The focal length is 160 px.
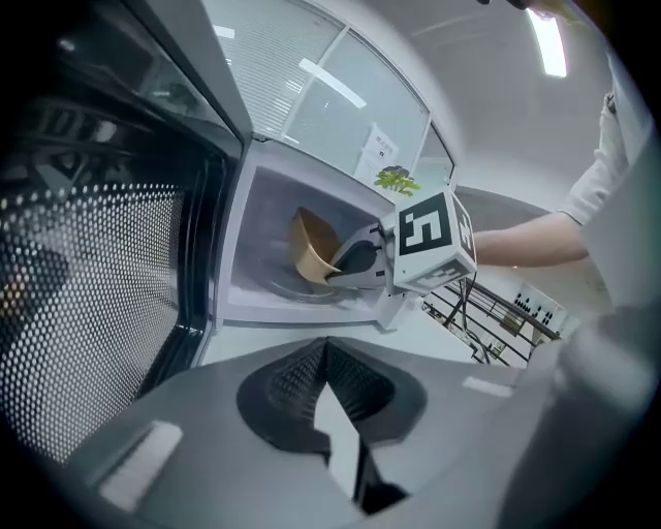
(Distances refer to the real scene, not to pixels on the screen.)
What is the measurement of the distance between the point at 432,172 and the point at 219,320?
2321mm

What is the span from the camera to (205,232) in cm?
10.3

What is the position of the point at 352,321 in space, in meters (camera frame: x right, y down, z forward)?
(0.057, 0.137, 0.344)

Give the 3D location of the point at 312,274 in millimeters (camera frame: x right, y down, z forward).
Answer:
(-25, 18, 245)

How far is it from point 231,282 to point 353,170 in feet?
3.526

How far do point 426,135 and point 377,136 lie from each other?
691mm

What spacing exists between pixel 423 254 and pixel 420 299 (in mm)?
254

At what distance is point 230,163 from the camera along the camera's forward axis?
94 mm

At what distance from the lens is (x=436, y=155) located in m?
1.457

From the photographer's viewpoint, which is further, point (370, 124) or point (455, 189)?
point (455, 189)

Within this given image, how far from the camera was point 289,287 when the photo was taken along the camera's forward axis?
28.0cm

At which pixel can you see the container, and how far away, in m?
[309, 248], 0.225 m

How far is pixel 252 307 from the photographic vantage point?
208mm

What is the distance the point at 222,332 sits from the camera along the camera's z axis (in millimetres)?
193

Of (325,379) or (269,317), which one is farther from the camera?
(269,317)

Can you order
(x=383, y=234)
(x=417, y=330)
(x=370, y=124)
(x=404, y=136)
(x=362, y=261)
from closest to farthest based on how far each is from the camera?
(x=383, y=234), (x=362, y=261), (x=417, y=330), (x=370, y=124), (x=404, y=136)

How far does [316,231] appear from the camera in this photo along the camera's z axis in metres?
0.260

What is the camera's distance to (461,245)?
98 mm

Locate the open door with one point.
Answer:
(103, 258)
